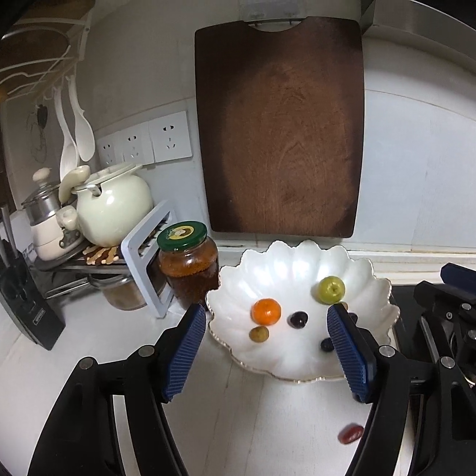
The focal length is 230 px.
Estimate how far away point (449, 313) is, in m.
0.103
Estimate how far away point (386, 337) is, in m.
0.243
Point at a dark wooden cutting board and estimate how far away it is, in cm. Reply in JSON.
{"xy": [279, 128], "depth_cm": 31.0}
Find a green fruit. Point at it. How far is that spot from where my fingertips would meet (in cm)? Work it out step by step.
Where the fingertips would meet: pixel (265, 307), depth: about 13.1 cm
Green fruit: pixel (331, 289), depth: about 35.2 cm
Forward = object depth - fingertip depth = 35.2 - 13.1 = 22.1 cm
Right of the fingertips: about 10.5 cm
Down from the fingertips: about 3.2 cm
Distance = sqrt(forward^2 + right^2 + down^2) = sqrt(22.1^2 + 10.5^2 + 3.2^2) = 24.7 cm
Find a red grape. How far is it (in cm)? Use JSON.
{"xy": [350, 432], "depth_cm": 18.4}
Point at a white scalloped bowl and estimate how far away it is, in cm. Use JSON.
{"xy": [364, 271], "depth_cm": 37.0}
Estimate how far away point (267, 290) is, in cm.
40.3
